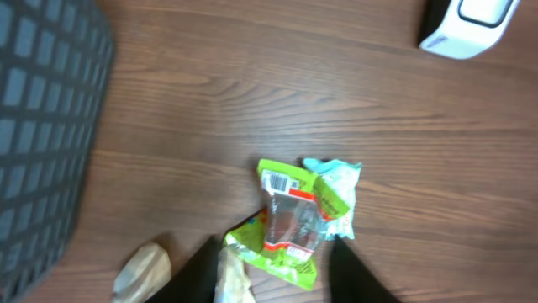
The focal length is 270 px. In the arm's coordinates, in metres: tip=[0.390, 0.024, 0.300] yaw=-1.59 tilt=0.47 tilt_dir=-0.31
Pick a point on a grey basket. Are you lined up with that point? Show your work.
Grey basket: pixel (56, 47)
Going straight down, the gripper lands at: (239, 173)
Offset right in the picture ≈ -0.160 m
Offset up in the picture ≈ 0.120 m
Picture right, in the arm's axes = (cos(yaw), sin(yaw)) = (cos(-1.59), sin(-1.59)) = (-0.019, -1.000)
Picture up, in the arm's axes = (-sin(yaw), cos(yaw)) = (1.000, -0.019)
Move = offset right · picture right + offset up · picture up = -0.160 · (-0.019, -1.000) + 0.120 · (1.000, -0.019) = (0.123, 0.158) m
Goal = tip + move = (0.390, 0.024) + (0.123, 0.158) = (0.513, 0.182) m
Length of the move = √(0.123² + 0.158²) = 0.200 m
Lined up (within 0.02 m)? 0.200 ≥ 0.02, so no
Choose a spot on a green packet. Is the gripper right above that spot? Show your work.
Green packet: pixel (296, 272)
Going straight down, the gripper lands at: (239, 173)
Offset right in the picture ≈ 0.079 m
Offset up in the picture ≈ -0.137 m
Picture right, in the arm's axes = (cos(yaw), sin(yaw)) = (cos(-1.59), sin(-1.59)) = (-0.019, -1.000)
Picture up, in the arm's axes = (-sin(yaw), cos(yaw)) = (1.000, -0.019)
Move = offset right · picture right + offset up · picture up = 0.079 · (-0.019, -1.000) + (-0.137) · (1.000, -0.019) = (-0.139, -0.076) m
Goal = tip + move = (0.390, 0.024) + (-0.139, -0.076) = (0.251, -0.052) m
Length of the move = √((-0.139)² + (-0.076)²) = 0.158 m
Lined up (within 0.02 m)? 0.158 ≥ 0.02, so no
